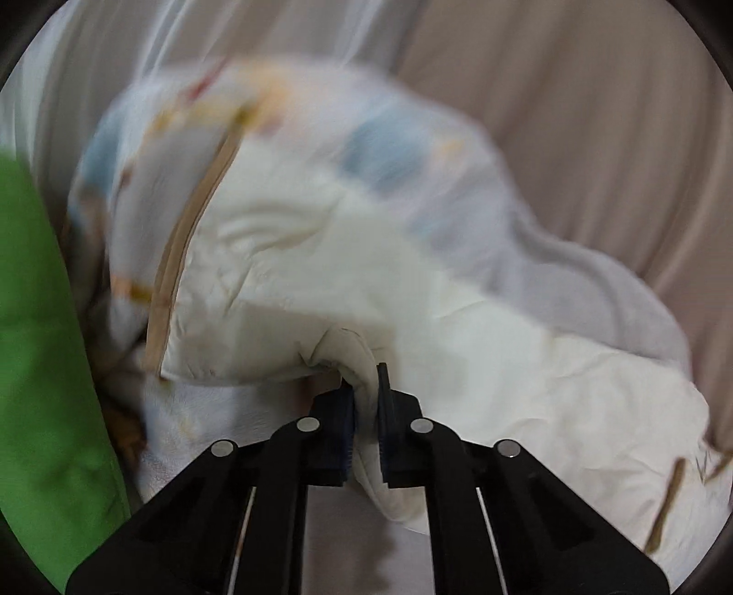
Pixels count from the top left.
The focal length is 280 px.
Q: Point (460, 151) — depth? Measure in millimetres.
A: 232
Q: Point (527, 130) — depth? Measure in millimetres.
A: 255
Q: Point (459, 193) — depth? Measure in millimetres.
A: 240
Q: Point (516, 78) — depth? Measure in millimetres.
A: 217
